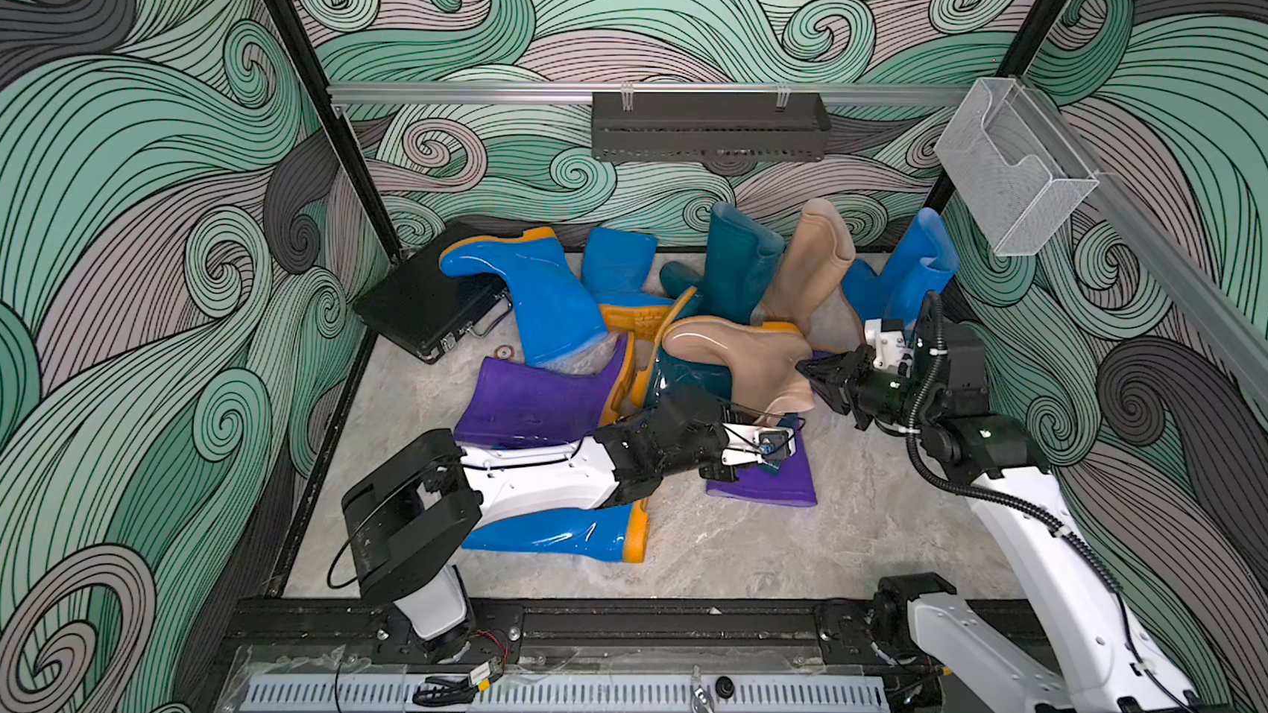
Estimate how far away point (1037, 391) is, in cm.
90.2
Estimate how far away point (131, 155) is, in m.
0.616
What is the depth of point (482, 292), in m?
1.081
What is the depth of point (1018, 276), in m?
0.943
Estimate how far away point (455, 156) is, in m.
1.098
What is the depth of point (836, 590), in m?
0.792
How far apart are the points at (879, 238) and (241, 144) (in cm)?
124.0
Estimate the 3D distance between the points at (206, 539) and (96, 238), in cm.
41.6
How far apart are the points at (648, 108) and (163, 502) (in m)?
0.902
